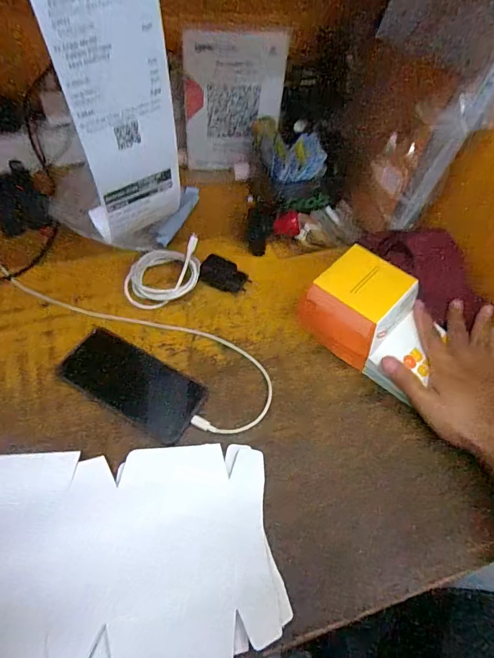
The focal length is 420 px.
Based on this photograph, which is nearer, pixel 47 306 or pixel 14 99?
pixel 47 306

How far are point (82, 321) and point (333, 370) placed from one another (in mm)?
312

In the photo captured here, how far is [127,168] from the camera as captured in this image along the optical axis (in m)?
0.36

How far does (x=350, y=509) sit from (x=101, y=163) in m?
0.39

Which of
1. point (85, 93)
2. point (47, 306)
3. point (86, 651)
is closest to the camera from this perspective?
point (85, 93)

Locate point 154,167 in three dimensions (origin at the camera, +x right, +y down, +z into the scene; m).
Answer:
(-0.083, -0.145, 0.376)

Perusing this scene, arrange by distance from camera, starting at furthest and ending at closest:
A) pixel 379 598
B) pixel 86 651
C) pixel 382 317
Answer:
1. pixel 382 317
2. pixel 379 598
3. pixel 86 651

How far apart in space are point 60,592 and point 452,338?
48.2 cm

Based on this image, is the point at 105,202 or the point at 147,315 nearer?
the point at 105,202

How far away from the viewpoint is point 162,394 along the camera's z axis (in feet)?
1.55

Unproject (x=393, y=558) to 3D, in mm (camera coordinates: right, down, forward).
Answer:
(139, 217, 397)

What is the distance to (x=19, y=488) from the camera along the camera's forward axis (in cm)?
39.8

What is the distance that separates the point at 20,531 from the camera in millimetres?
381

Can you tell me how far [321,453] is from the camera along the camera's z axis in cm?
44.7

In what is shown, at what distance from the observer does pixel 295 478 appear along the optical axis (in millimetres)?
431

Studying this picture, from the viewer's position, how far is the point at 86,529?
0.39 m

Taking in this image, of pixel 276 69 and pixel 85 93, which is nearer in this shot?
pixel 85 93

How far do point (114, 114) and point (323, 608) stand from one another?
45.0 centimetres

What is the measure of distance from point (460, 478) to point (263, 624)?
23.6 cm

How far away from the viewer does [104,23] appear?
270mm

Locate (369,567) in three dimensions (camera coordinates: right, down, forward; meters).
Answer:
(0.115, 0.224, 0.395)

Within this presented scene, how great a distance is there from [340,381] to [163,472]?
225 mm

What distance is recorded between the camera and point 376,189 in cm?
56.0
